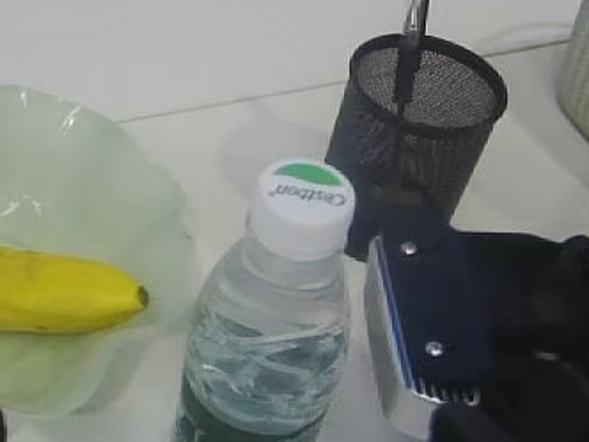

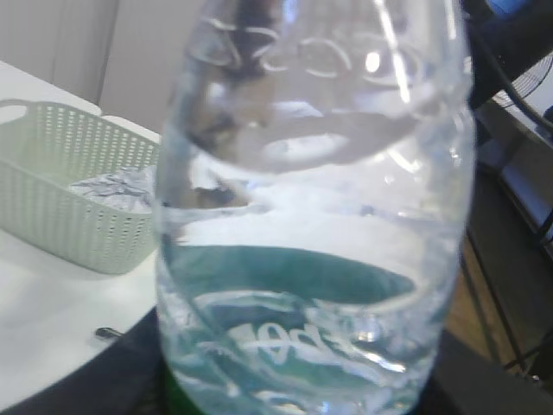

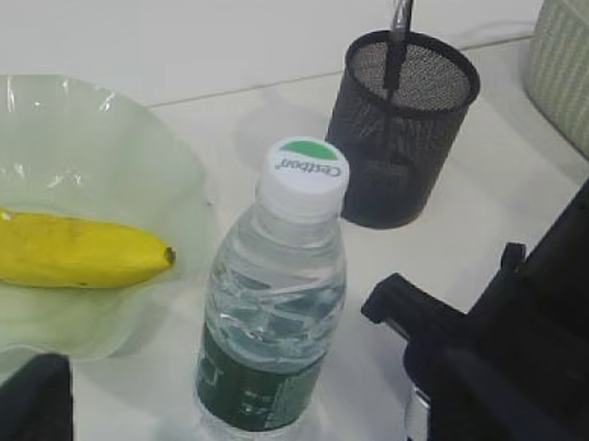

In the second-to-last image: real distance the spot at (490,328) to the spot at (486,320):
4.7 cm
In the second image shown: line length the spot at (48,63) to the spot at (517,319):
232.2 cm
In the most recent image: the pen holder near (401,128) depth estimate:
44.8 cm
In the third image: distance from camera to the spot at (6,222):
40.8 cm
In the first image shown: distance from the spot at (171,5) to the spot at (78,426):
37.7 cm
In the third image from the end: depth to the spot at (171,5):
66.9 cm
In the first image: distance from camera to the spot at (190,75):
61.2 cm
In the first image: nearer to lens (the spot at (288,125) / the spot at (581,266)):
The spot at (581,266)
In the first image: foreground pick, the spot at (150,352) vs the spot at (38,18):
The spot at (150,352)
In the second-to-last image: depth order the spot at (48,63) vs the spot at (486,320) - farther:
The spot at (486,320)
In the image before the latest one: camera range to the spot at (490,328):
195.2 cm
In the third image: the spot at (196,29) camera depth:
63.9 cm
